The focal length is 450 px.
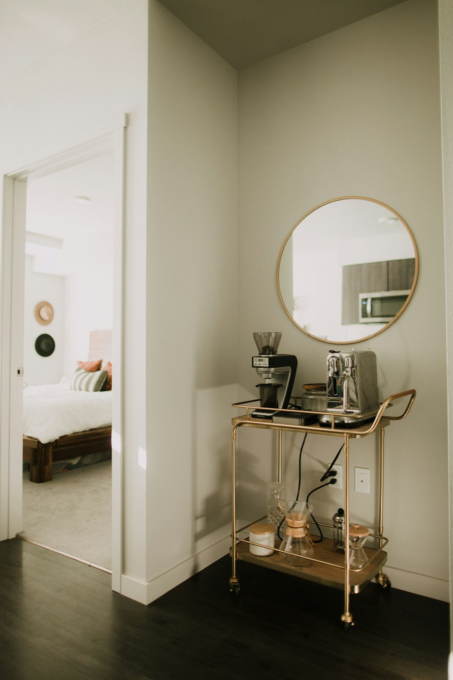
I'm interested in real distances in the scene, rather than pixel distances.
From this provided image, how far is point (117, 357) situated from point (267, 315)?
0.88 metres

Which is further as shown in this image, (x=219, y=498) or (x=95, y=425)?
(x=95, y=425)

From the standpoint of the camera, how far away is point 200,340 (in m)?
2.31

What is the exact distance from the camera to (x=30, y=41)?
7.87 feet

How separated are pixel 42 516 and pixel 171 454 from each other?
1.48 meters

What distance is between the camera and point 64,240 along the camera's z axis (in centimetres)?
673

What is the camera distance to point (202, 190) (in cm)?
236

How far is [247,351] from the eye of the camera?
8.41 feet

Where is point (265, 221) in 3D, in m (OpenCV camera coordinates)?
(0.22, -0.67, 2.52)

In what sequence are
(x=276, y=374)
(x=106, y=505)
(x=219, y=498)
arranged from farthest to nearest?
(x=106, y=505) → (x=219, y=498) → (x=276, y=374)

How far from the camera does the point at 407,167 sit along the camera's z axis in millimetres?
2062

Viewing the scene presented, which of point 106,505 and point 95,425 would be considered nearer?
point 106,505

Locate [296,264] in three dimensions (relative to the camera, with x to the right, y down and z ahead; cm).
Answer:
(37, -40, 238)

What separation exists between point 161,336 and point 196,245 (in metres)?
0.55

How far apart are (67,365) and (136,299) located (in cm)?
595

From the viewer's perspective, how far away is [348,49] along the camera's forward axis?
2.26 metres

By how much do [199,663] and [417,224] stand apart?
1.96 m

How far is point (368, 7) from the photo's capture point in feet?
6.97

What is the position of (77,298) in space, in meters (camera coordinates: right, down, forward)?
(-2.45, -0.67, 7.34)

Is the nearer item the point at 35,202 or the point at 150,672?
the point at 150,672

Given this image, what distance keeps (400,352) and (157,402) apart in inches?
44.7

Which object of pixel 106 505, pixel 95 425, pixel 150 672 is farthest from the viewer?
pixel 95 425

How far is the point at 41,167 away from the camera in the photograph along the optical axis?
99.9 inches
